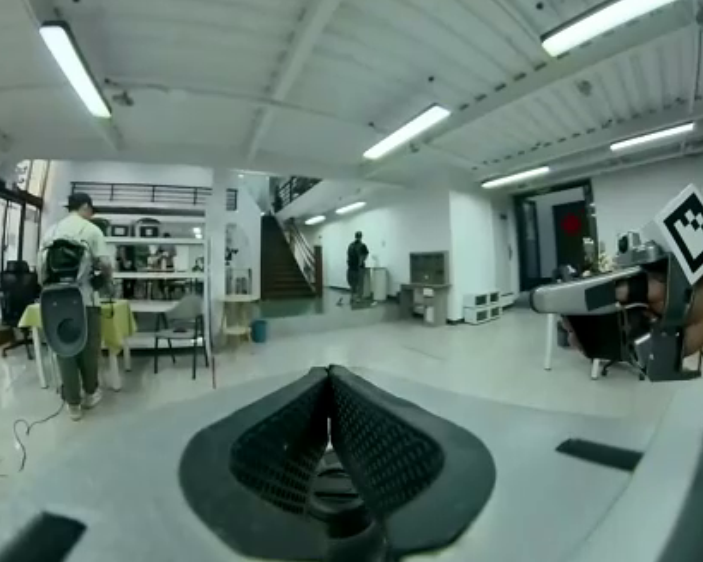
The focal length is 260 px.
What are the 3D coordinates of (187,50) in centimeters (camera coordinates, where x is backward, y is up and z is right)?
(-131.4, 179.9, -127.0)

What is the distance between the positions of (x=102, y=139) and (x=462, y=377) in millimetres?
5224

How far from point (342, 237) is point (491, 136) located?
375.5 cm

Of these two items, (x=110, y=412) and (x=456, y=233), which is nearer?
(x=110, y=412)

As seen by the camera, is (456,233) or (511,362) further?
(456,233)

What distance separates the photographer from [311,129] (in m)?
2.895

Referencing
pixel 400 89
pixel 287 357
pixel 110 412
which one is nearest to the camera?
pixel 110 412

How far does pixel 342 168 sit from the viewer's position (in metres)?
4.056

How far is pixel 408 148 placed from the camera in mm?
3196

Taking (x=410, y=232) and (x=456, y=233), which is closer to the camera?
(x=456, y=233)

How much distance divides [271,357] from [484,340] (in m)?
2.833

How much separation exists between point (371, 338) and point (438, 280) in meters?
1.663

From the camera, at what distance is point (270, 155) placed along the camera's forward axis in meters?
3.466

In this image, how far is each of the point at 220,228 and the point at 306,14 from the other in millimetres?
2803

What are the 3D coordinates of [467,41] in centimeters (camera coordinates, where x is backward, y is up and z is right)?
(-147.5, 184.0, 98.9)

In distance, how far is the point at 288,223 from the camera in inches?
197.91

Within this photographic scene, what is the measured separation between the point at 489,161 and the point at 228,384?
504.0 cm

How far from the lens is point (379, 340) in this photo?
371.7 cm

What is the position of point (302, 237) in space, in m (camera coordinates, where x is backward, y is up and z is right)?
(-5.053, 0.865, -0.968)

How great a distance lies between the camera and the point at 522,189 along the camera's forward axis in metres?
4.872

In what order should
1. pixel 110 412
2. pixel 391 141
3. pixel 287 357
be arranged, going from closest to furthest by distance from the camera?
pixel 110 412, pixel 391 141, pixel 287 357

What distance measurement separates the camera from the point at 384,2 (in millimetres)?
1136

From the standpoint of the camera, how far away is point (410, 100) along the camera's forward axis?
7.689 feet
